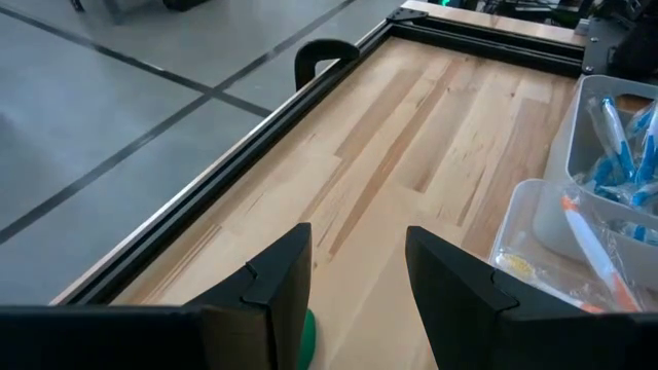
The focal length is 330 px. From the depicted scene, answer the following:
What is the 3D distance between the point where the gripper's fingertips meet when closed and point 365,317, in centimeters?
18.1

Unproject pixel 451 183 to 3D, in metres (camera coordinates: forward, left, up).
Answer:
(0.363, -0.131, 0.005)

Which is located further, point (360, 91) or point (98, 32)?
point (98, 32)

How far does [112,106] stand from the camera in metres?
2.038

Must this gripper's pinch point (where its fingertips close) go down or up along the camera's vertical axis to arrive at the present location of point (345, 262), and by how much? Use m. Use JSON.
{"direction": "down", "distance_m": 0.049}

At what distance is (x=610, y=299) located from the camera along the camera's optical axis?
23.1 cm

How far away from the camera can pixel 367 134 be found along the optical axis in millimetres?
421

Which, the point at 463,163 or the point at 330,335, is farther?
the point at 463,163

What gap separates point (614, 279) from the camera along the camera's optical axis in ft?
0.743

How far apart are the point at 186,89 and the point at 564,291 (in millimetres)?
2297

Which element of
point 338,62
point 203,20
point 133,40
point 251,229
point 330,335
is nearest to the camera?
point 330,335

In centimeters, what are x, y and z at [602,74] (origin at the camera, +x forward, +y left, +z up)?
(46.1, -38.0, 15.9)

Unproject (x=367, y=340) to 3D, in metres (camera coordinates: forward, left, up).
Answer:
(0.256, -0.028, -0.118)

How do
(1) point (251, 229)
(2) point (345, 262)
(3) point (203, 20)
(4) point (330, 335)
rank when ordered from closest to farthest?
1. (4) point (330, 335)
2. (2) point (345, 262)
3. (1) point (251, 229)
4. (3) point (203, 20)

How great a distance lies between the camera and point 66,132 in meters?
1.887

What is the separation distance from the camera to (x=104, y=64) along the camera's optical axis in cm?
238.7

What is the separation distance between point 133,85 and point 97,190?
3.111 feet

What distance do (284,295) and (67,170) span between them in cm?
209.9

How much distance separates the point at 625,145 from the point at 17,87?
3093mm

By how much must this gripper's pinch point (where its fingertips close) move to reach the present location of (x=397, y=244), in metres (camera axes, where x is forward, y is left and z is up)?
(0.205, -0.052, -0.034)

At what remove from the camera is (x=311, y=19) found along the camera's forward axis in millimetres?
2815

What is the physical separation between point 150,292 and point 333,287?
158 millimetres

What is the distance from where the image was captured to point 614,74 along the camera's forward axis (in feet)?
1.504

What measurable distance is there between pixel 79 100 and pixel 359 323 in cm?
253.8

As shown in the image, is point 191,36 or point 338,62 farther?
point 191,36

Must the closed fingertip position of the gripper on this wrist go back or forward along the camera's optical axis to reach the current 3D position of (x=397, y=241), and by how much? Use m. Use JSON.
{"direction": "forward", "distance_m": 0.206}

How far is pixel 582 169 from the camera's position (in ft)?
1.087
